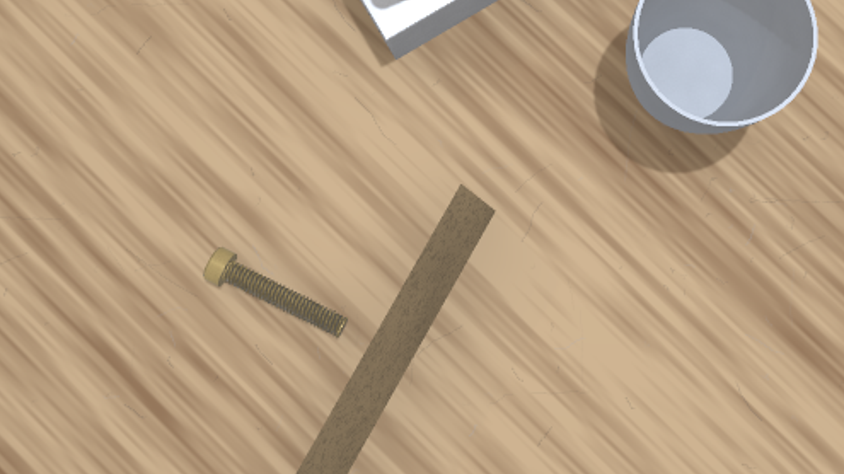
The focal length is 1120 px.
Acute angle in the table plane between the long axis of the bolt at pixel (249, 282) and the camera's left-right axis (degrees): 26
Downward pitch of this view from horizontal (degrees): 86
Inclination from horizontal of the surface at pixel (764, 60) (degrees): 81
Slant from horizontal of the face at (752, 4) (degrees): 83
